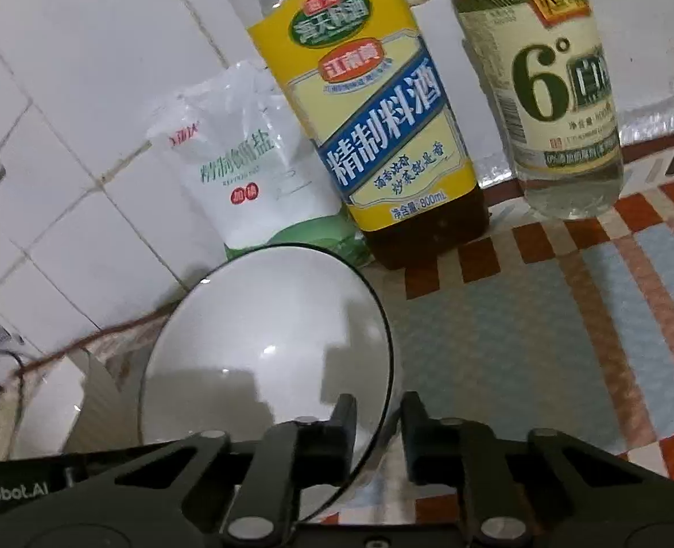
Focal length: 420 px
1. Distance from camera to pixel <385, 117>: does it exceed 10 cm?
yes
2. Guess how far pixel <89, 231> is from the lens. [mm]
342 mm or so.
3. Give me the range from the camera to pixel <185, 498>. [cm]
6.2 cm, roughly.
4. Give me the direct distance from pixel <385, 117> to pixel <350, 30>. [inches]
~1.8 in
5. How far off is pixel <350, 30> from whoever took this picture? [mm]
Somewhere near 170 mm.
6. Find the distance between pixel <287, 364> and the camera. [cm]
Looks like 18.8 cm.
